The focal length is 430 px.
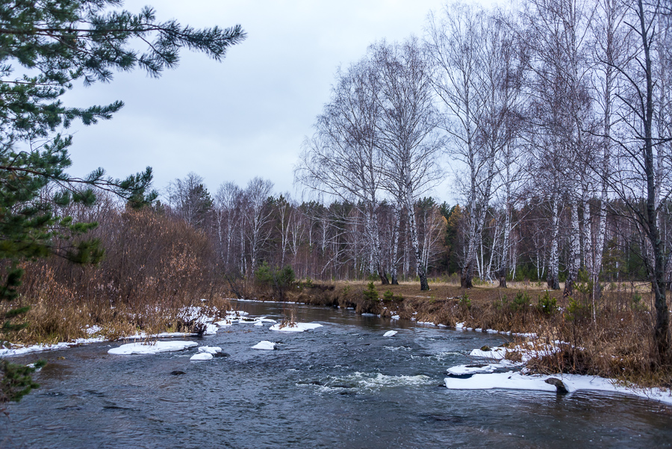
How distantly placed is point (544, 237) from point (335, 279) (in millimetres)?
21917

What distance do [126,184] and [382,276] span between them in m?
19.3

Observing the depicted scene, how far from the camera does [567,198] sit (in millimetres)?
8312

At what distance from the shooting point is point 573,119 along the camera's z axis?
35.0 feet

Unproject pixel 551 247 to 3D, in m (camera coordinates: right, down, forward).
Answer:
(7.80, 0.84, 15.66)

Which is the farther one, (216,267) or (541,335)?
(216,267)

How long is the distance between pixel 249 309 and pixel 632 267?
16.8 m

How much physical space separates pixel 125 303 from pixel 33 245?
11.7 meters

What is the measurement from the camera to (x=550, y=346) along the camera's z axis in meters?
7.38

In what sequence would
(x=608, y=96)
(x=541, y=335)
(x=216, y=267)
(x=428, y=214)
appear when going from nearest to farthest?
(x=541, y=335)
(x=608, y=96)
(x=216, y=267)
(x=428, y=214)

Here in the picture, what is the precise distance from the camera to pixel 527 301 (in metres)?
12.5

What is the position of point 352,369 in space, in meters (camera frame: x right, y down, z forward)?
(0.31, 2.77, 8.27)

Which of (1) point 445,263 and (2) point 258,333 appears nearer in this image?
(2) point 258,333

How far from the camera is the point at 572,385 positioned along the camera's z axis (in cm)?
666

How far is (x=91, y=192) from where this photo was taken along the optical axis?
3961 mm

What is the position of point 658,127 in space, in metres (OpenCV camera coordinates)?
(5.61, -1.69, 7.51)

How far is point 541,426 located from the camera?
5.11 m

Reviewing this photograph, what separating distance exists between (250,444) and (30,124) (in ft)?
13.9

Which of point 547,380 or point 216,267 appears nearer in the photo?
point 547,380

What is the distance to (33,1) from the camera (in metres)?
3.66

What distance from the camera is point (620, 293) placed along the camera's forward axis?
26.2ft

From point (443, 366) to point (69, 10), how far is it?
7947mm

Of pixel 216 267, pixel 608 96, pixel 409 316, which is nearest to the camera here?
pixel 608 96
